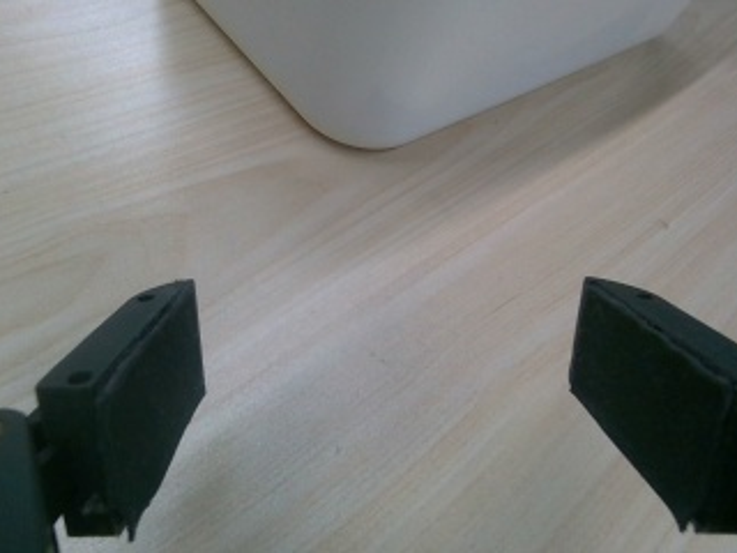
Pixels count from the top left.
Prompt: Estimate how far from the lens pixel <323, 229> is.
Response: 7.1 inches

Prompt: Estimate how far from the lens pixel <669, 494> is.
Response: 3.0 inches

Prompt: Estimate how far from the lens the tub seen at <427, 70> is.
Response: 6.7 inches

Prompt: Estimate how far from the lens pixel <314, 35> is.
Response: 6.6 inches

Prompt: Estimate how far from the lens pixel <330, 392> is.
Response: 5.9 inches

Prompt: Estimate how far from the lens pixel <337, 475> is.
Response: 5.4 inches

